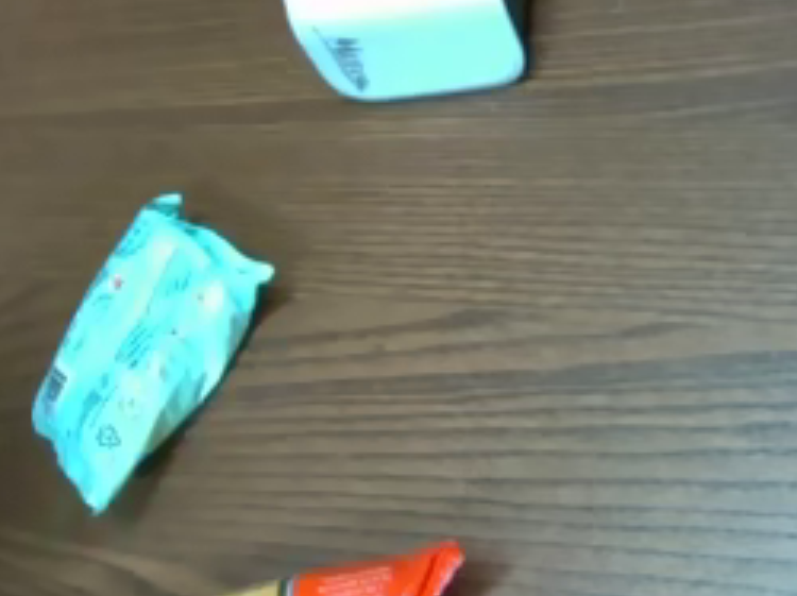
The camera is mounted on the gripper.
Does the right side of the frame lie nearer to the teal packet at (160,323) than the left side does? No.
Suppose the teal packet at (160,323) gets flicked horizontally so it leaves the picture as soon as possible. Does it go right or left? Left.
